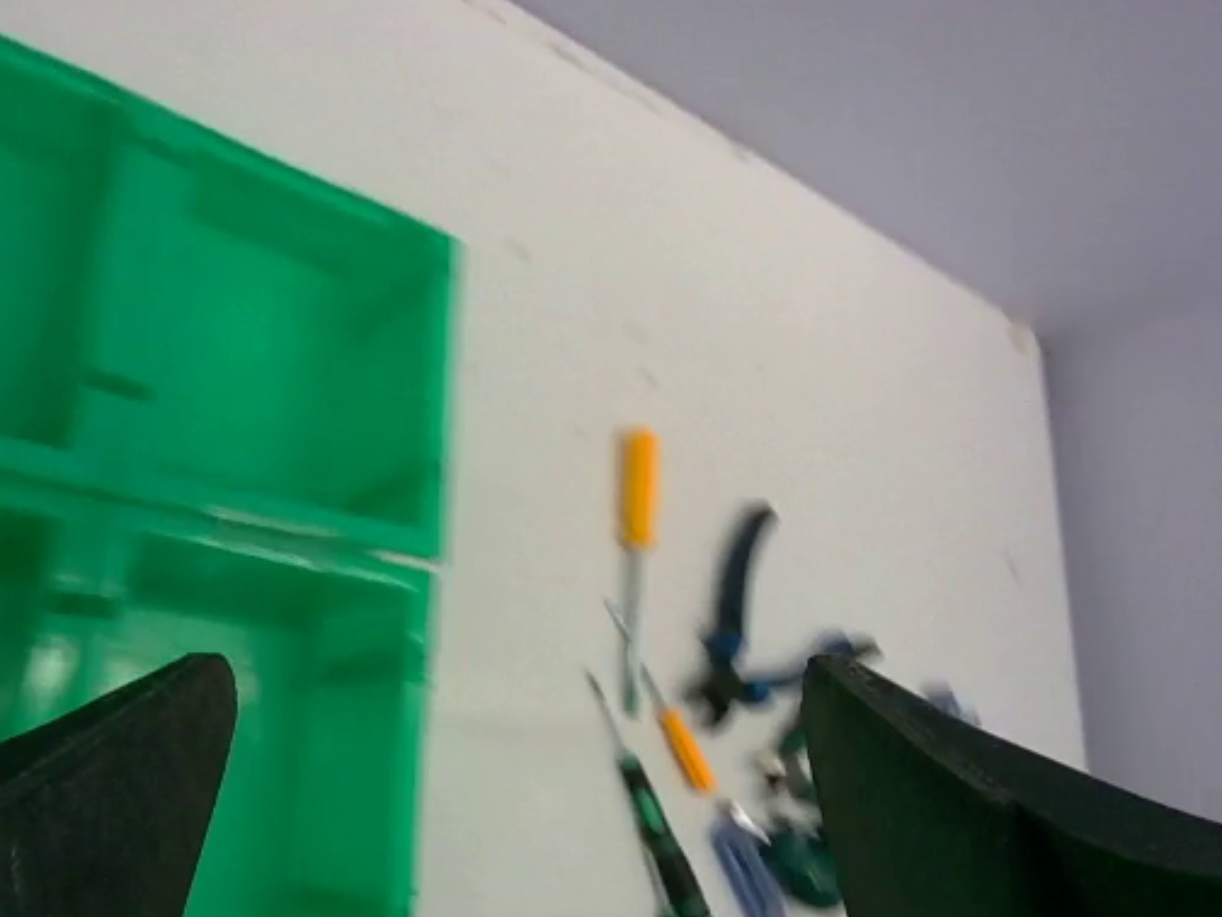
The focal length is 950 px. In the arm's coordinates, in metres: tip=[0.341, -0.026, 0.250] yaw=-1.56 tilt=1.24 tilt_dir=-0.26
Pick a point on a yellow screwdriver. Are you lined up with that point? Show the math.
Yellow screwdriver: at (638, 445)
Spot straight below the gripper: (107, 757)
Gap right in the image ≈ 0.256 m
Gap up in the image ≈ 0.179 m
Image right, in the arm's axes = (cos(yaw), sin(yaw)) = (cos(-1.56), sin(-1.56)) = (0.011, -1.000)
Image up, in the arm's axes = (-sin(yaw), cos(yaw)) = (1.000, 0.011)
Move = gap right × image right + gap up × image up = 0.256 × (0.011, -1.000) + 0.179 × (1.000, 0.011) = (0.182, -0.254) m
Goal = tip + move = (0.341, -0.026) + (0.182, -0.254) = (0.523, -0.280) m
Distance to move = √(0.182² + (-0.254)²) = 0.312 m
Lined up (within 0.02 m)? 0.312 ≥ 0.02, so no
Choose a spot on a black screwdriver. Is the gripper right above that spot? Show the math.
Black screwdriver: at (682, 893)
Spot straight below the gripper: (107, 757)
Gap right in the image ≈ 0.285 m
Gap up in the image ≈ -0.060 m
Image right, in the arm's axes = (cos(yaw), sin(yaw)) = (cos(-1.56), sin(-1.56)) = (0.011, -1.000)
Image up, in the arm's axes = (-sin(yaw), cos(yaw)) = (1.000, 0.011)
Move = gap right × image right + gap up × image up = 0.285 × (0.011, -1.000) + (-0.060) × (1.000, 0.011) = (-0.057, -0.286) m
Goal = tip + move = (0.341, -0.026) + (-0.057, -0.286) = (0.284, -0.312) m
Distance to move = √((-0.057)² + (-0.286)²) = 0.292 m
Lined up (within 0.02 m)? 0.292 ≥ 0.02, so no
